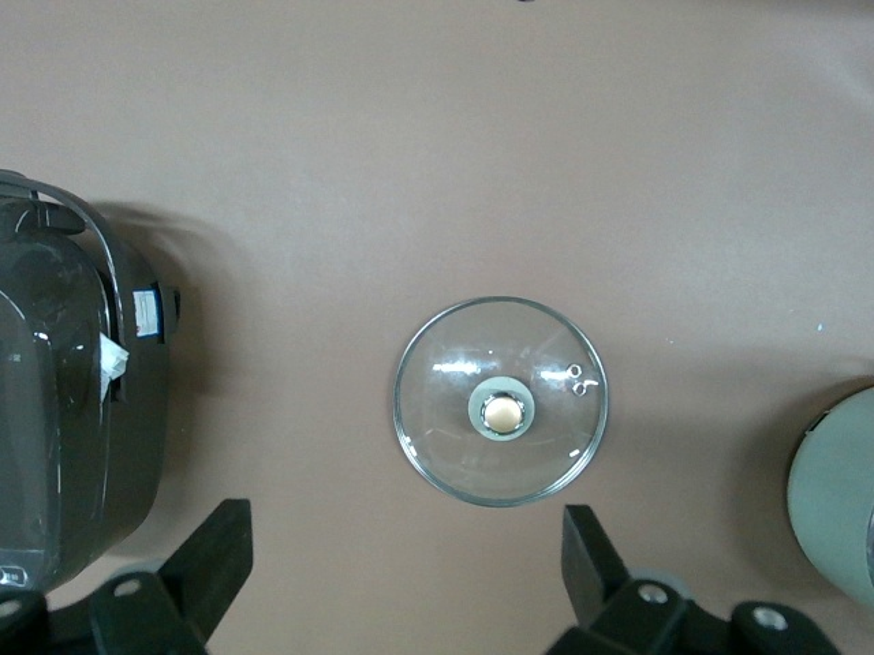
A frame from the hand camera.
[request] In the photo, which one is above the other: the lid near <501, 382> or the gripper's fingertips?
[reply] The lid near <501, 382>
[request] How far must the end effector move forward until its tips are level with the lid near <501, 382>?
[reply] Approx. 39.9 cm
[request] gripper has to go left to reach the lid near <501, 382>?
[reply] No
